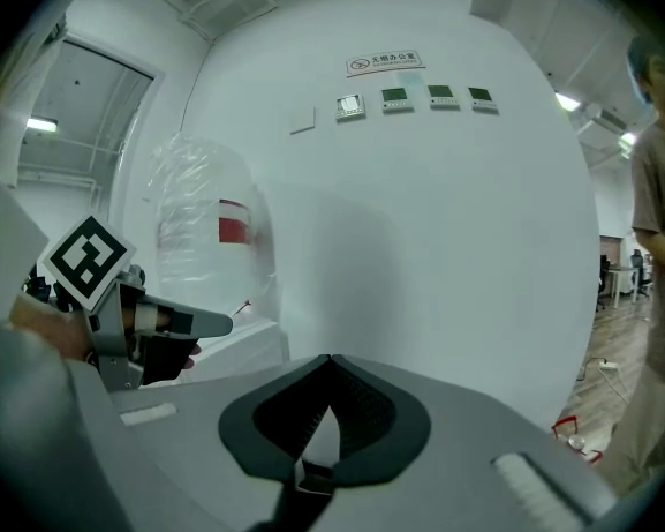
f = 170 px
1. What is the distance between the camera and the container at (204, 230), in centimetres?
31.8 cm
2. which one closer to camera, the spot at (301, 202) or the spot at (204, 202)?
the spot at (204, 202)
3. Need depth of the spot at (257, 305) from the camera. I need it in centimetres.
48.8 cm
4. Ranking the spot at (405, 302) and the spot at (285, 185) by distance from the camera, which comes out farther?
the spot at (285, 185)
5. From the camera, how far is the spot at (315, 241), in centimetres?
45.4 cm
6. Judging from the image, how far is the spot at (303, 358) from the container at (204, 230), in centimetres?
42.6 cm
7. Camera-to-spot at (303, 358) range, in centimetres?
47.7 cm
8. Find the distance between the spot at (257, 305) and the spot at (405, 302). I need it in centimetres.
40.7 cm
